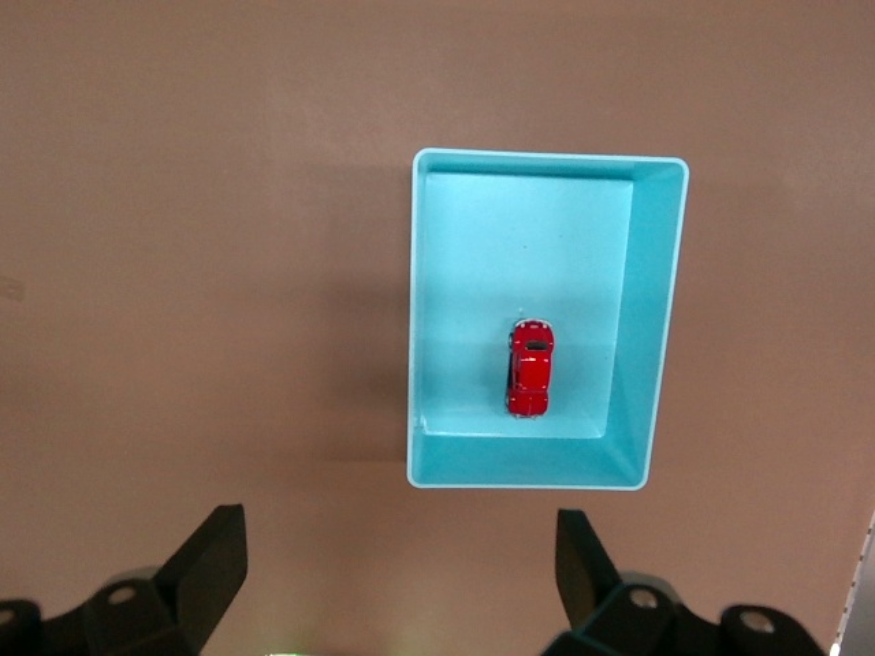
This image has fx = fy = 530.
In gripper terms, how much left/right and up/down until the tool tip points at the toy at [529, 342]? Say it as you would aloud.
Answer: eleven centimetres right, zero centimetres up
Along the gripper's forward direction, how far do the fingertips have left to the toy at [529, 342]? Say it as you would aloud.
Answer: forty centimetres
